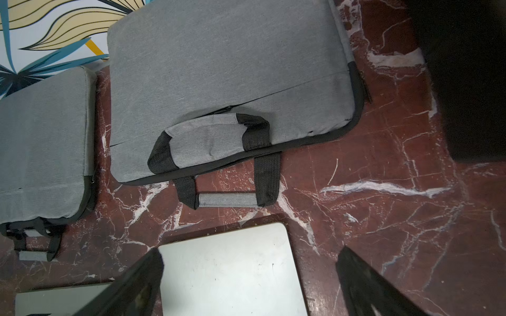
Is the gripper currently to the right of the grey laptop bag at (x=236, y=81), so that it must move left? Answer yes or no.
=> Yes
By how much should the gripper move forward to bring its tips level with the grey laptop bag at (x=236, y=81), in centimeters?
=> 21.1 cm
by how far is the grey laptop bag at (x=236, y=81) above or below the gripper axis in the wrist cam image
Report lengths in centimeters.
=> Up: 6.2 cm
